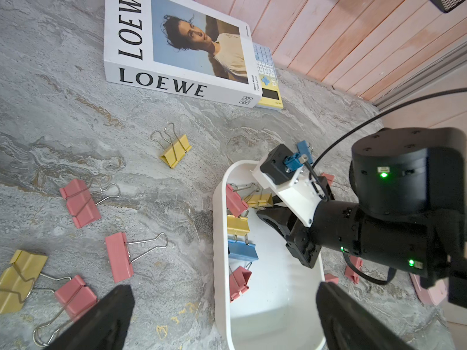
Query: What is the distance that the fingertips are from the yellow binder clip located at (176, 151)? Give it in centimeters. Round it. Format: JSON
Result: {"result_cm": 24}
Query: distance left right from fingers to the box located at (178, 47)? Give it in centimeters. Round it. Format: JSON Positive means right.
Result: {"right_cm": -8}
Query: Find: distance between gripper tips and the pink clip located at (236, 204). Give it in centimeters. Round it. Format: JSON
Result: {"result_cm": 21}
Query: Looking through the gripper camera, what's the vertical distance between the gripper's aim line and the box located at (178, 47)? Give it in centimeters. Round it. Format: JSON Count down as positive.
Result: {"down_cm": -12}
